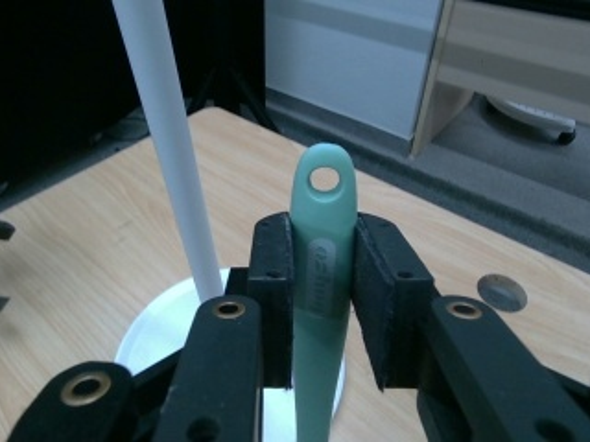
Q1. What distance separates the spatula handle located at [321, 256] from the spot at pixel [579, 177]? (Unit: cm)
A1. 180.3 centimeters.

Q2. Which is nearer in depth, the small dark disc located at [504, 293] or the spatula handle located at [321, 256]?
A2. The spatula handle.

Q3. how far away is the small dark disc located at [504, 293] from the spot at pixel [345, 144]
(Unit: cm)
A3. 136.0 centimeters.

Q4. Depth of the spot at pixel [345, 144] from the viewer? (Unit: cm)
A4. 172.4 centimeters.

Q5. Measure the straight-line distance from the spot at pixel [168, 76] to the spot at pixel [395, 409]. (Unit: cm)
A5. 31.2 centimeters.

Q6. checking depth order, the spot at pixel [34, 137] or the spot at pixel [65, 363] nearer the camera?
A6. The spot at pixel [65, 363].

